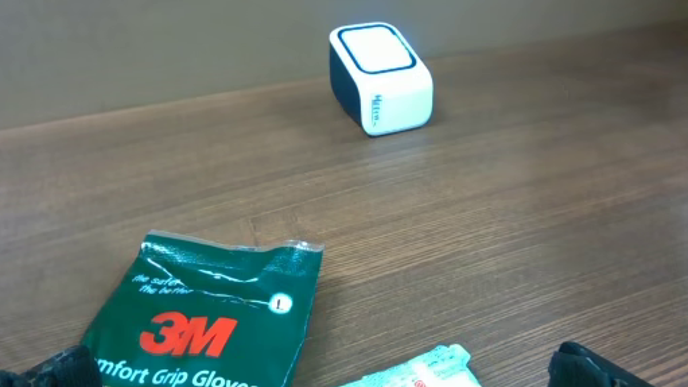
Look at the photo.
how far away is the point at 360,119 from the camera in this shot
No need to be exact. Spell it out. forty-nine centimetres
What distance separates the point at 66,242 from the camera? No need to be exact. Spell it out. thirty-five centimetres
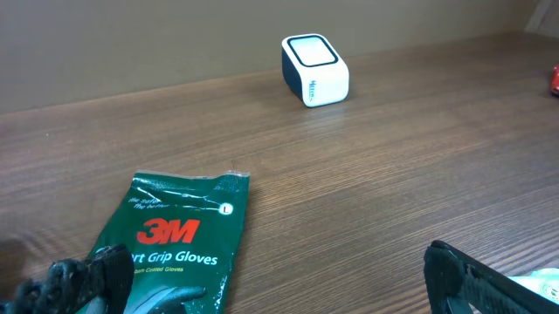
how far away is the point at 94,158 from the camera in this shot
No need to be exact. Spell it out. thirty-nine centimetres
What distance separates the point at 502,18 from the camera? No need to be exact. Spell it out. seventy-nine centimetres
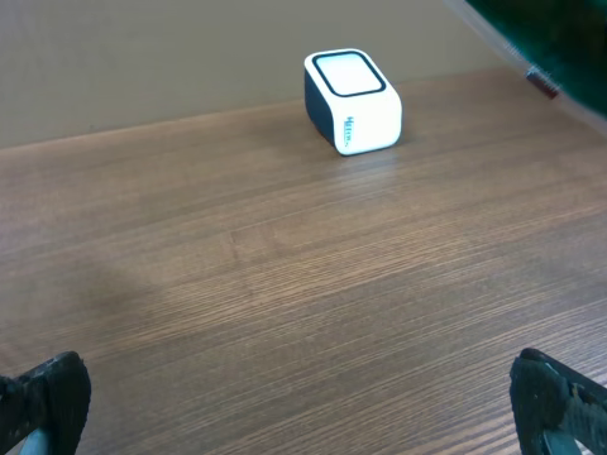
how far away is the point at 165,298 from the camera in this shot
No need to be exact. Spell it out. thirty-one centimetres
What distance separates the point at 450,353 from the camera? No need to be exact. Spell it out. twenty-seven centimetres
